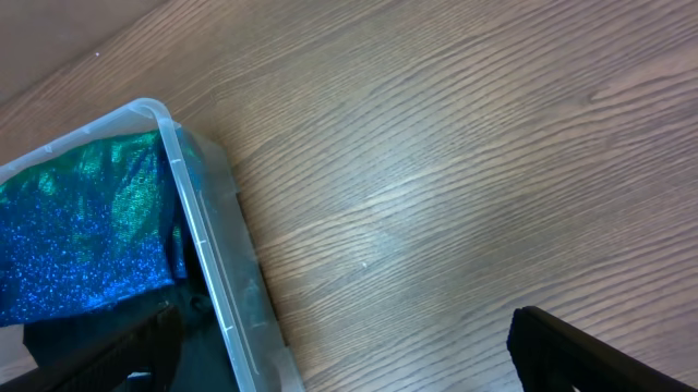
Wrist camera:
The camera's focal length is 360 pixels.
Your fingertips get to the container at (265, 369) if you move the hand 8 centimeters left, 24 centimeters down and 18 centimeters forward.
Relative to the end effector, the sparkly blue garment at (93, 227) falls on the left.
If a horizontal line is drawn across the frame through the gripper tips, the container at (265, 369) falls below it.
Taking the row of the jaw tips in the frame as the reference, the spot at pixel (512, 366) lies below it.
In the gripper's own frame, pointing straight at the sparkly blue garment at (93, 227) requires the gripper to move down.
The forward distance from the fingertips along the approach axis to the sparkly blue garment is 21 centimeters.
